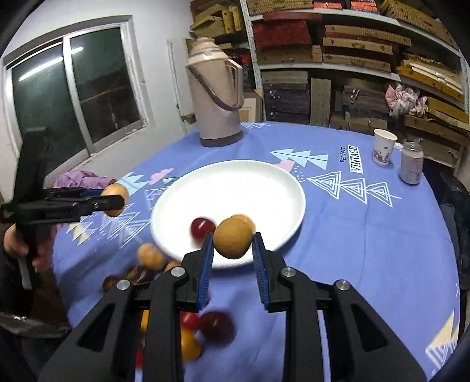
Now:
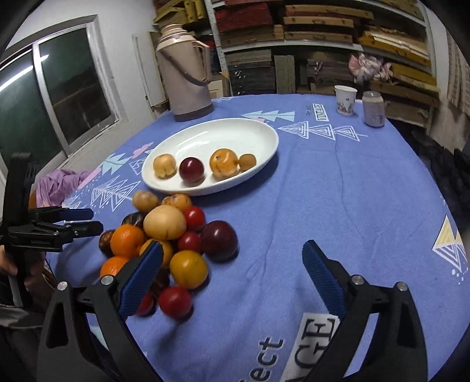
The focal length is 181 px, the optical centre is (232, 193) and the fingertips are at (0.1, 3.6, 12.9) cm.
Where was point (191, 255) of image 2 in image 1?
[185, 338]
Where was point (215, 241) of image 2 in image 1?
[212, 328]
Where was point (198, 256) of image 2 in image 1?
[192, 339]
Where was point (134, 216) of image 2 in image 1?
[139, 269]
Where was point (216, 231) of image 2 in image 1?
[214, 321]
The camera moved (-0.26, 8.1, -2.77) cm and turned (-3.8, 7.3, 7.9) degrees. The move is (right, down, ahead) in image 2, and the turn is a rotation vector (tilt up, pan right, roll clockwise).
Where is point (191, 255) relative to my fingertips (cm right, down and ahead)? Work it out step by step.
In image 1: (185, 338)
Lens distortion: too large to triangulate
Depth ~ 16.0 cm
Right of the camera ~ -3.8 cm
Down from the camera ~ 5.8 cm
From the fingertips = (right, down, depth) - fingertips = (-3.8, 5.8, 16.0) - (0.1, 3.6, 12.9) = (-3.9, 2.2, 3.1) cm
Is that point where the fingertips would close? no
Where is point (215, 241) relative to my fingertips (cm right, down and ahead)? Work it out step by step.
In image 1: (212, 328)
Lens distortion: too large to triangulate
Depth ~ 16.8 cm
Right of the camera = (x - centre x) * depth / focal length = (215 - 232) * 16.8 / 181 = -1.6 cm
Down from the camera = (y - centre y) * depth / focal length = (241 - 193) * 16.8 / 181 = 4.5 cm
From the fingertips = (right, down, depth) - fingertips = (-1.6, 4.5, 16.8) - (0.1, 3.6, 12.9) = (-1.7, 0.9, 3.9) cm
Is that point where the fingertips would close? no
